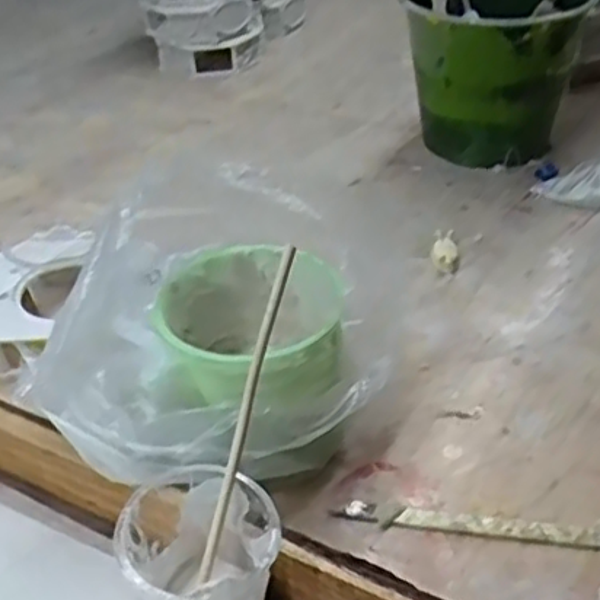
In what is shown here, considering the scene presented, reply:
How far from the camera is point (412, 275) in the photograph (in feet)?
2.06

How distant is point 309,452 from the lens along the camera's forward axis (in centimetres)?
44.6

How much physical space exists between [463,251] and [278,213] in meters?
0.19

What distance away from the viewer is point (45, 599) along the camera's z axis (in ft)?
1.35

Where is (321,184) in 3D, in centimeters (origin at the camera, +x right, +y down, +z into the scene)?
(1.8, -9.6, 70.8)

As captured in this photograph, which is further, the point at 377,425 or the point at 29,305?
the point at 29,305

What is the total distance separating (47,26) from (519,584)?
3.017ft

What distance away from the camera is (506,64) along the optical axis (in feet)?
2.12

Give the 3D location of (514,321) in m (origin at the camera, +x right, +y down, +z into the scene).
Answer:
(0.148, 0.015, 0.579)

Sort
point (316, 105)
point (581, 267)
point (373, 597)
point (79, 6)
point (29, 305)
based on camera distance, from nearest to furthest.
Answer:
1. point (373, 597)
2. point (29, 305)
3. point (581, 267)
4. point (316, 105)
5. point (79, 6)

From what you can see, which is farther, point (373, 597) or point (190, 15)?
point (190, 15)

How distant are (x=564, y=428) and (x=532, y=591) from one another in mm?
120

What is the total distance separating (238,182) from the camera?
1.637ft

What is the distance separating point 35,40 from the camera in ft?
3.44

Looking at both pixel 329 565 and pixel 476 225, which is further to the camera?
pixel 476 225

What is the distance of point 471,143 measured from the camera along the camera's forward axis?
2.331ft

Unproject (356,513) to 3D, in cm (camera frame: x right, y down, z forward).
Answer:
(3.0, 11.5, 45.0)

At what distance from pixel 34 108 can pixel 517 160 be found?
1.599ft

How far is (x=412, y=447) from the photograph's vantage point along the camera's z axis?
19.37 inches

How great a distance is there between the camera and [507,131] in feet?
2.20

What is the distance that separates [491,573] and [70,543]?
0.21 meters

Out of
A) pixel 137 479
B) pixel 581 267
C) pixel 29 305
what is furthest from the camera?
pixel 581 267

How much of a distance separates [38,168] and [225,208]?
1.083 ft
